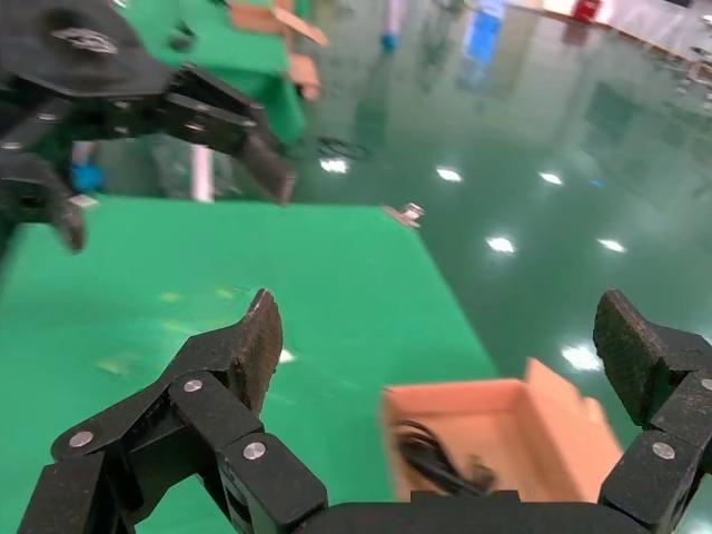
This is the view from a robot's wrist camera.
Q1. How far from the camera would you say the spot at pixel (704,387) is (inches)?
A1. Seen from the camera, the spot at pixel (704,387) lies at a depth of 3.5 inches.

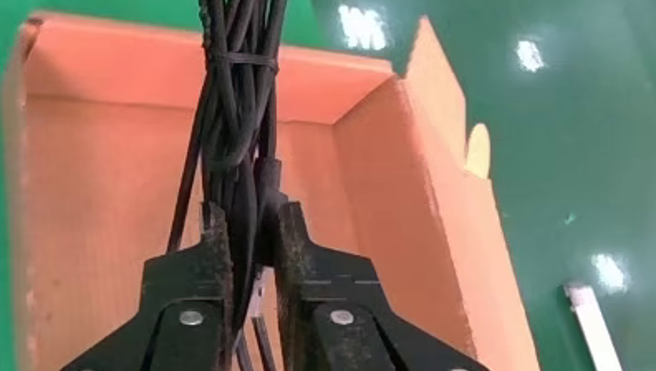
Q2. How far from the camera would you say the spot at pixel (421,191) is (inches)?
A2. Seen from the camera, the spot at pixel (421,191) lies at a depth of 13.0 inches.

